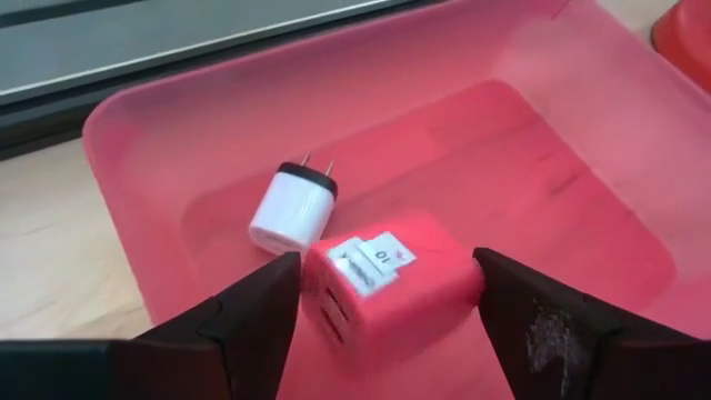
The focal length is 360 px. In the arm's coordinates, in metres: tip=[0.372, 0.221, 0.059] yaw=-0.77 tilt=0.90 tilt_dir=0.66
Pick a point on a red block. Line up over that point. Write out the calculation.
Red block: pixel (388, 282)
Where the gripper would land: (391, 266)
Offset right in the image ~ -0.007 m
Offset up in the image ~ -0.012 m
Image right, in the arm's axes = (cos(yaw), sin(yaw)) = (cos(-0.77), sin(-0.77)) = (0.718, -0.696)
Image up, in the arm's axes = (-sin(yaw), cos(yaw)) = (0.696, 0.718)
Move = offset right * image right + offset up * image up = -0.007 * (0.718, -0.696) + (-0.012) * (0.696, 0.718) = (-0.013, -0.004) m
Goal = tip + move = (0.372, 0.221) + (-0.013, -0.004) = (0.359, 0.217) m
Distance to move = sqrt((-0.013)**2 + (-0.004)**2) = 0.014 m
Lined up already (within 0.02 m)? 0.014 < 0.02, so yes
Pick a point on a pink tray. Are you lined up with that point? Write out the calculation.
Pink tray: pixel (578, 177)
Where the gripper would land: (391, 266)
Offset right in the image ~ 0.144 m
Offset up in the image ~ 0.093 m
Image right, in the arm's axes = (cos(yaw), sin(yaw)) = (cos(-0.77), sin(-0.77)) = (0.718, -0.696)
Image up, in the arm's axes = (-sin(yaw), cos(yaw)) = (0.696, 0.718)
Move = offset right * image right + offset up * image up = 0.144 * (0.718, -0.696) + 0.093 * (0.696, 0.718) = (0.168, -0.033) m
Goal = tip + move = (0.372, 0.221) + (0.168, -0.033) = (0.540, 0.188) m
Distance to move = sqrt(0.168**2 + (-0.033)**2) = 0.171 m
Lined up (within 0.02 m)? 0.171 >= 0.02, so no
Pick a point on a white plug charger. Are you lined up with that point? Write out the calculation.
White plug charger: pixel (291, 209)
Where the gripper would land: (391, 266)
Offset right in the image ~ -0.033 m
Offset up in the image ~ 0.034 m
Image right, in the arm's axes = (cos(yaw), sin(yaw)) = (cos(-0.77), sin(-0.77)) = (0.718, -0.696)
Image up, in the arm's axes = (-sin(yaw), cos(yaw)) = (0.696, 0.718)
Move = offset right * image right + offset up * image up = -0.033 * (0.718, -0.696) + 0.034 * (0.696, 0.718) = (0.000, 0.047) m
Goal = tip + move = (0.372, 0.221) + (0.000, 0.047) = (0.372, 0.268) m
Distance to move = sqrt(0.000**2 + 0.047**2) = 0.047 m
Lined up (within 0.02 m)? 0.047 >= 0.02, so no
